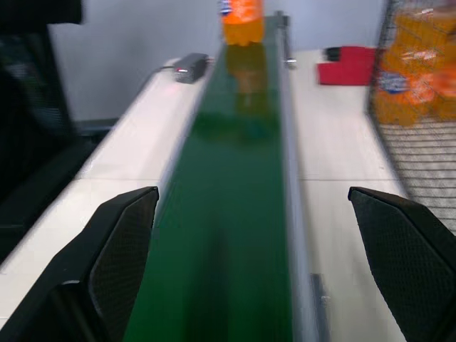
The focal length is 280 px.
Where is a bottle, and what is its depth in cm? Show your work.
Location: (243, 21)
Opposite edges: (222, 23), (263, 23)
Span in pixels = 263 - 222 = 41 px
Real span ≈ 6.4 cm
Depth = focal length · real span / span in pixels = 280 · 6.4 / 41 = 43.7 cm
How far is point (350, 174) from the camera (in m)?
0.291
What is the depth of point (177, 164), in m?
0.215
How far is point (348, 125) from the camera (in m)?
0.360
